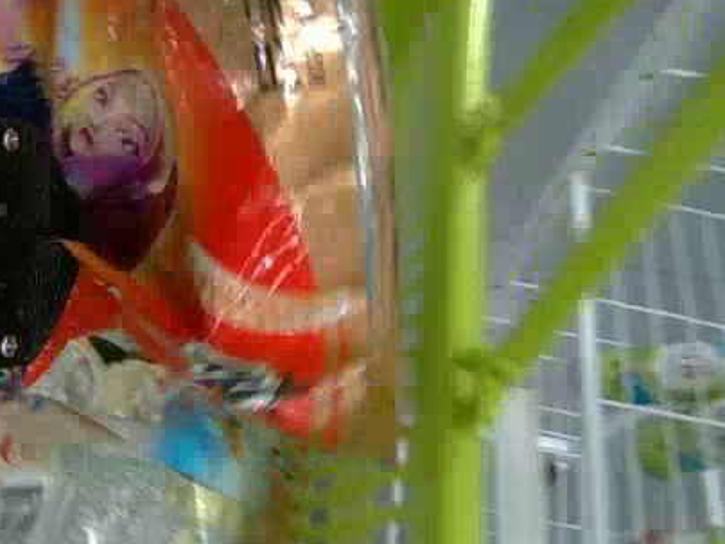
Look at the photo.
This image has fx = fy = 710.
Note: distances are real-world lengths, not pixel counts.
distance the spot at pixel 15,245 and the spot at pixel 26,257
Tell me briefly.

It's about 4 millimetres.

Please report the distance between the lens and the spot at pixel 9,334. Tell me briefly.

That's 136 millimetres.

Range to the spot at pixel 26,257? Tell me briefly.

Maybe 140 millimetres.

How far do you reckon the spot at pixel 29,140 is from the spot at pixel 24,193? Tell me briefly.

I'd say 11 millimetres.

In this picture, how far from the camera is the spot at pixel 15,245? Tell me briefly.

It's roughly 137 millimetres from the lens.

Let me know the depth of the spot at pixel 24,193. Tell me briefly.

Approximately 140 millimetres.

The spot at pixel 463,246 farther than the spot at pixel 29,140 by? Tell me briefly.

Roughly 92 millimetres farther from the camera.

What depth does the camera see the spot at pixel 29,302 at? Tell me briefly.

Depth: 141 millimetres.

